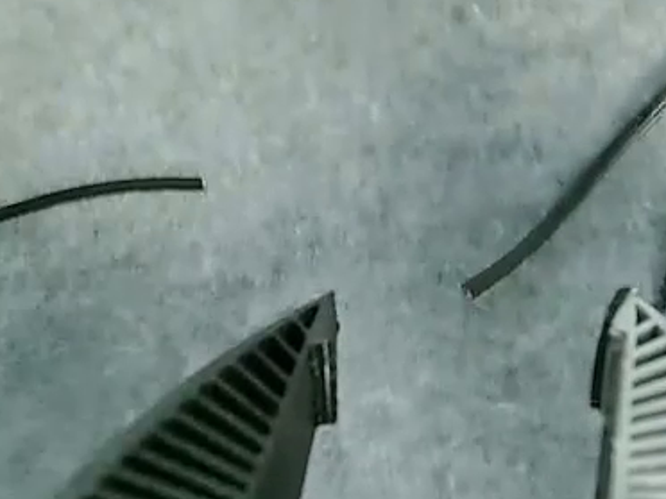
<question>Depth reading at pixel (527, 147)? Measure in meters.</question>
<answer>0.271 m.</answer>
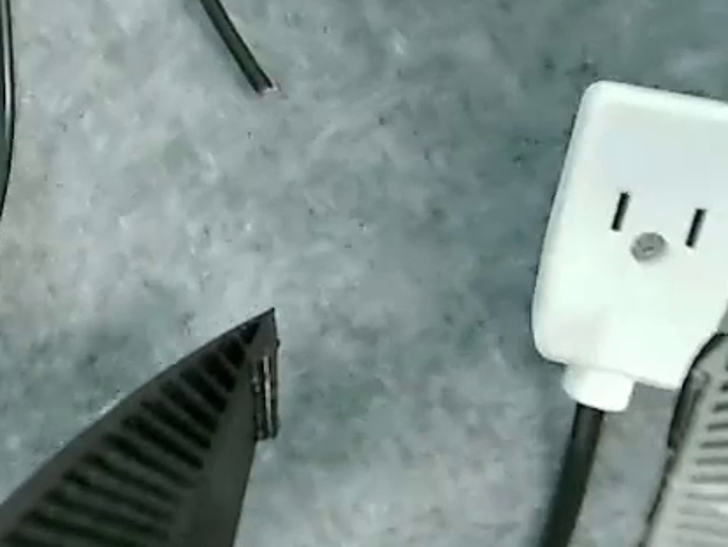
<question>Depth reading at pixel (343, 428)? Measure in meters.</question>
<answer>0.167 m.</answer>
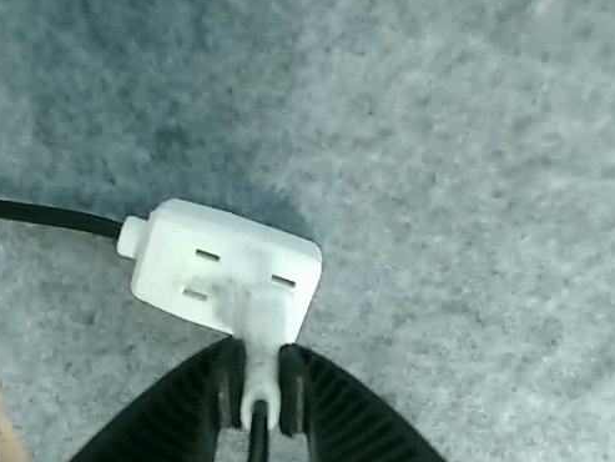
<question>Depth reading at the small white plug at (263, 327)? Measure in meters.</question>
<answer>0.129 m.</answer>
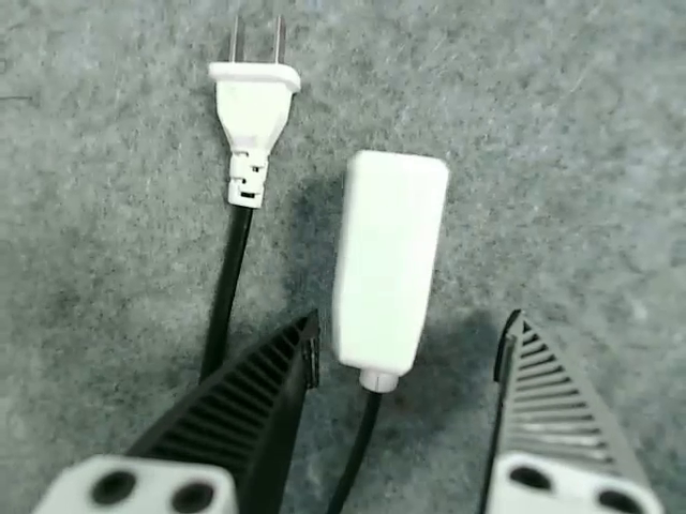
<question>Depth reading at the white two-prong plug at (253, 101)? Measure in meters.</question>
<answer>0.135 m.</answer>
